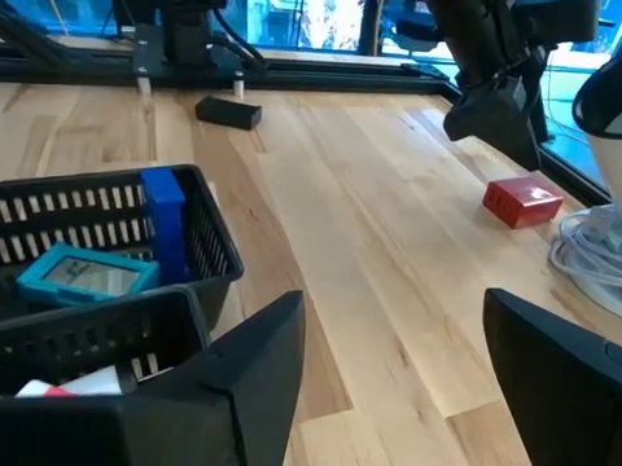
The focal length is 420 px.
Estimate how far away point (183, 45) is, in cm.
48.0
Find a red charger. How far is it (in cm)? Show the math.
Position in the image: (524, 201)
Opposite edges: (488, 208), (558, 194)
Span in pixels = √((558 − 488)² + (208 − 194)²) = 71 px
Actual span ≈ 6.4 cm
Depth = focal length × actual span / span in pixels = 420 × 6.4 / 71 = 37.9 cm
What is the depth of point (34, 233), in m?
0.239
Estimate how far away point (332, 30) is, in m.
3.170
